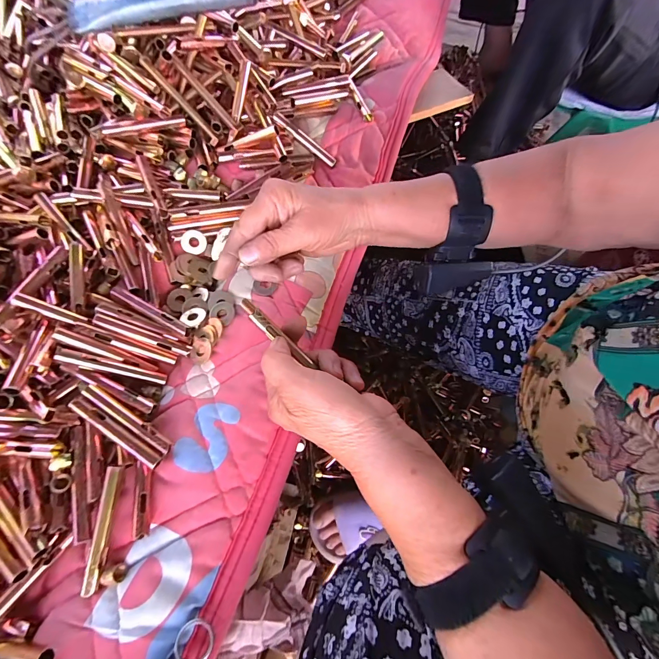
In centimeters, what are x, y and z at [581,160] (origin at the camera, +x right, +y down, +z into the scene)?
(19.1, -12.8, 26.2)

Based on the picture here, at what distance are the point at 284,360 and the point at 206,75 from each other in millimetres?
367

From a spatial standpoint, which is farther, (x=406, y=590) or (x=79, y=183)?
(x=79, y=183)

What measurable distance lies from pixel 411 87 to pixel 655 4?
0.422 meters

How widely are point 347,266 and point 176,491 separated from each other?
0.825 ft

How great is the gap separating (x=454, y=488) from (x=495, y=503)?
38 mm

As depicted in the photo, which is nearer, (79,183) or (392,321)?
(79,183)

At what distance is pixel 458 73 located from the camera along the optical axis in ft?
2.781

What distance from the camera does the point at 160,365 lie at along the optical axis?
31.6cm

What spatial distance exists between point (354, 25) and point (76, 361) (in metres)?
0.588

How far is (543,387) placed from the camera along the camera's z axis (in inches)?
13.41

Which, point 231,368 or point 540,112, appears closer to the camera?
point 231,368

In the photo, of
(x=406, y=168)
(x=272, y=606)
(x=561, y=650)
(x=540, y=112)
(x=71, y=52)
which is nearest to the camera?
(x=561, y=650)

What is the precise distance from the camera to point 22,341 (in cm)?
29.2

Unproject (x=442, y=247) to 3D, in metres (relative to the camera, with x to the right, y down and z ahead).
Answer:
(0.102, -0.075, 0.313)

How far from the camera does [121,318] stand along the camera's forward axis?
0.307 metres

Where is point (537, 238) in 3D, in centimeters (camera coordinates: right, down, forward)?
(18.9, -8.3, 31.3)

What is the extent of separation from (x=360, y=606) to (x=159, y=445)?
0.612 feet

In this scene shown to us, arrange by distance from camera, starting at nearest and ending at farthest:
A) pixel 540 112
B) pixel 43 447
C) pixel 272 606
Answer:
1. pixel 43 447
2. pixel 272 606
3. pixel 540 112

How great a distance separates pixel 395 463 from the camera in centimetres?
20.1

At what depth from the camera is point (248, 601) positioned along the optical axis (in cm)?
34.1

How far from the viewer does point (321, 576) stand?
1.831ft

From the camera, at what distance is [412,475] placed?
199 mm
